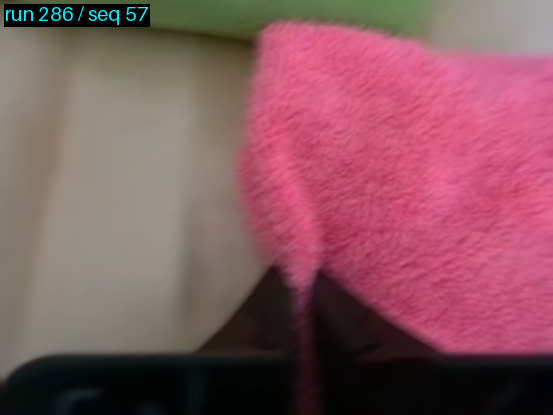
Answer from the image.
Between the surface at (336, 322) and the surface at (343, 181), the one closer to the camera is the surface at (336, 322).
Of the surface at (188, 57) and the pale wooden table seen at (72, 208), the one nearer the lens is the pale wooden table seen at (72, 208).
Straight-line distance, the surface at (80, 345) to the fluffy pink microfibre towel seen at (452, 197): 0.115 meters.
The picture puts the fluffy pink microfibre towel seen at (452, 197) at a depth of 0.115 meters.
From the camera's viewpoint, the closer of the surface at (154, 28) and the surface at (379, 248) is the surface at (379, 248).
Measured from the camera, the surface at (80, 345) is 0.099 meters away.
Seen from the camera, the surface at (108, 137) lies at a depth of 0.118 meters.
